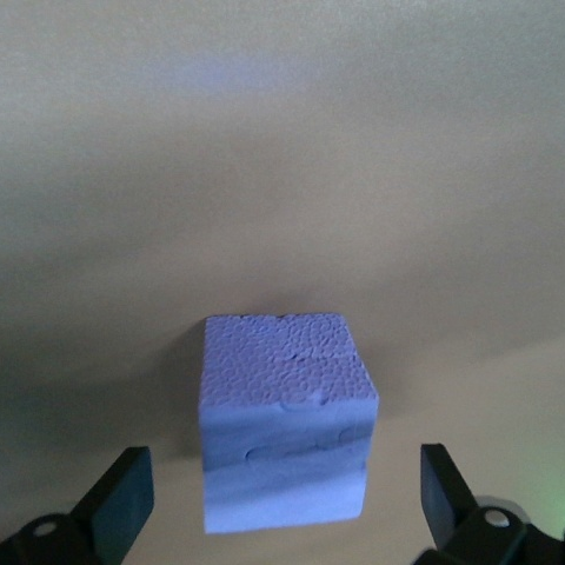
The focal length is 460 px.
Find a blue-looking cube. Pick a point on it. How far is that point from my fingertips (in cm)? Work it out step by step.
Where the fingertips would meet: pixel (288, 450), depth: about 16.4 cm
Blue-looking cube: pixel (287, 406), depth: about 14.6 cm
Ahead = object depth - fingertip depth = 14.6 - 16.4 = -1.8 cm
Right of the fingertips: about 0.1 cm
Down from the fingertips: about -2.1 cm
Total distance = sqrt(ahead^2 + right^2 + down^2) = sqrt((-1.8)^2 + 0.1^2 + (-2.1)^2) = 2.8 cm
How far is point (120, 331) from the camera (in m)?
0.186
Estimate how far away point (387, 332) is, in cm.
20.7
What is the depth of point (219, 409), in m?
0.142
